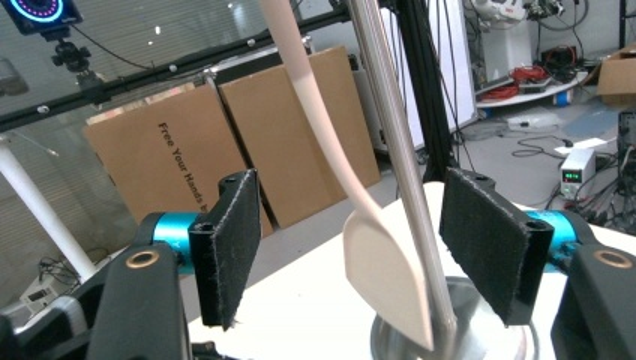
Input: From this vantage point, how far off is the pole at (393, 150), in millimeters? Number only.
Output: 240
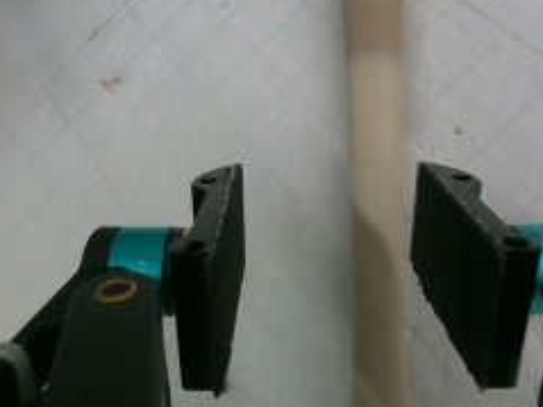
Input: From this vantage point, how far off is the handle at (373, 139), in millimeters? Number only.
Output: 145
